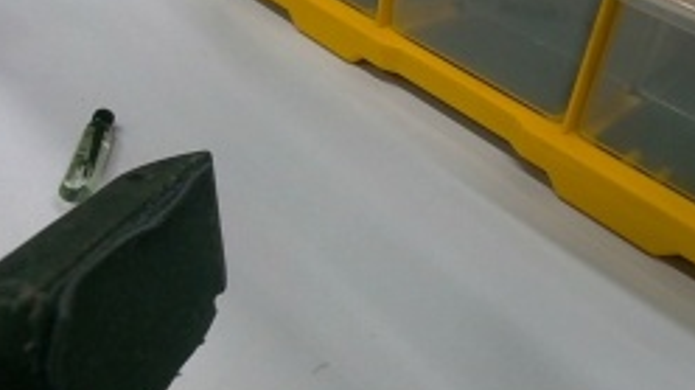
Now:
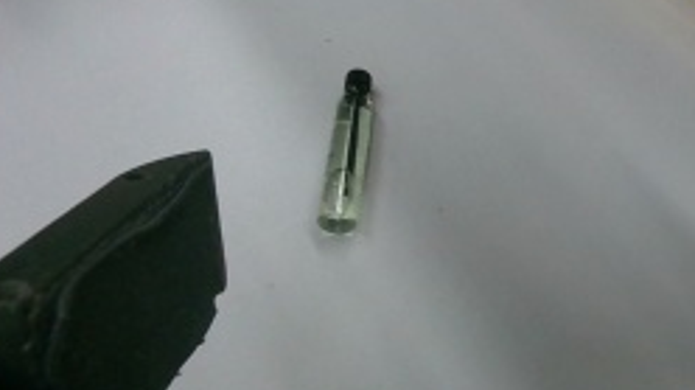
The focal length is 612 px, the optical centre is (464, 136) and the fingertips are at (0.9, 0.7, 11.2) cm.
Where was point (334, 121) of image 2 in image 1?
[81, 138]
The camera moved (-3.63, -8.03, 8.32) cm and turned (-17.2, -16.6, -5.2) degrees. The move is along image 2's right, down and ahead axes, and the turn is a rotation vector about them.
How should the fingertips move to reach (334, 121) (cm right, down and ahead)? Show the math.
Match in image 1: (81, 138)
Lens distortion: small
Corrected for the turn = (81, 138) rotated by (17.2, 16.6, 5.2) degrees = (293, -66)
Disparity in y = -66 - 121 = -187 px
Pixels from centre = -66 - 136 = -202 px
Depth = (focal length * move down - pixels from centre * move ahead) / disparity = (612 * (-8.03) - (-202) * 8.32) / (-187) = (-4914.36 - (-1680.64)) / (-187) = -3233.72 / (-187) = 17.3 cm
Right of the camera = (x - centre x) * depth / focal length = (334 - 464) * 17.3 / 612 = -3.7 cm
Down from the camera = (y - centre y) * depth / focal length = (121 - 136) * 17.3 / 612 = -0.4 cm
Offset = (right, down, depth) - fingertips = (-3.7, -0.4, 17.3) - (0.9, 0.7, 11.2) = (-4.6, -1.1, 6.1) cm
Between the fingers? no
